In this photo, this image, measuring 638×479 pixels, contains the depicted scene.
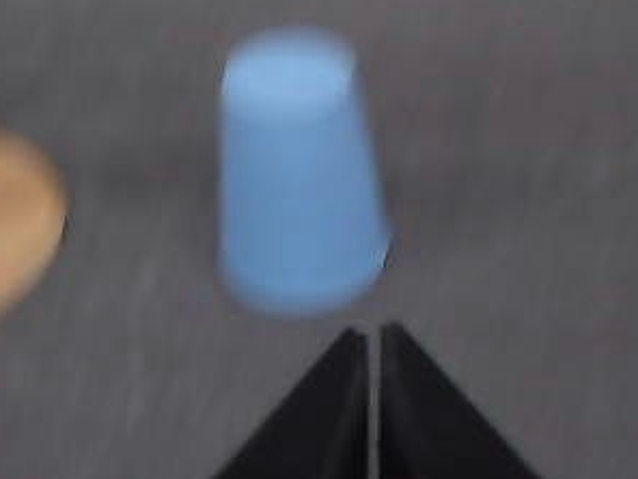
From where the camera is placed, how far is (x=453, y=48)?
630 millimetres

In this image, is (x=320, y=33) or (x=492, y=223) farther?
(x=320, y=33)

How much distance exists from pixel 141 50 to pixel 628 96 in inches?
12.44

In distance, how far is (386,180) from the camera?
21.02 inches

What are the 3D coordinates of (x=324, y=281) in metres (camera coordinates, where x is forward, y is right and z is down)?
(0.450, 0.003, 0.019)

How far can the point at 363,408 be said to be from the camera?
0.109m

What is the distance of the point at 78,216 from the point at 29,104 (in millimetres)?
116

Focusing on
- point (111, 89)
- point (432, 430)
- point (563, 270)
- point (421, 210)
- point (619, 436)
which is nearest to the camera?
point (432, 430)

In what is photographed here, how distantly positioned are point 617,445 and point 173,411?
18.5 centimetres

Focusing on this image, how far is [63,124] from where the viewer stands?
588 millimetres

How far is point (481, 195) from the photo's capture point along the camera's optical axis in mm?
521

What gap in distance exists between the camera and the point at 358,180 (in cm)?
43.9

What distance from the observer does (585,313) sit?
45.7 cm

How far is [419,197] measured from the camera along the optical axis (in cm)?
52.3

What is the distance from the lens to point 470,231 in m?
0.501

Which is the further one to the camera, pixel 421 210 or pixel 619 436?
pixel 421 210

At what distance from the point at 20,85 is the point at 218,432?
0.998 feet

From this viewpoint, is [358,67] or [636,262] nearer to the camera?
[636,262]

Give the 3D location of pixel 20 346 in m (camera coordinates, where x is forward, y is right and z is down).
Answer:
(0.462, -0.135, 0.047)

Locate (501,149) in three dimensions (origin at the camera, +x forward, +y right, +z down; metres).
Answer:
(0.548, 0.104, -0.051)

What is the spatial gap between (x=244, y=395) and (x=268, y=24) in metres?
0.314

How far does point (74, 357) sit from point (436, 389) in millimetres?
370

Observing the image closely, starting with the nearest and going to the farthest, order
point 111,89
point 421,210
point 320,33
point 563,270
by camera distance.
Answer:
1. point 563,270
2. point 421,210
3. point 111,89
4. point 320,33
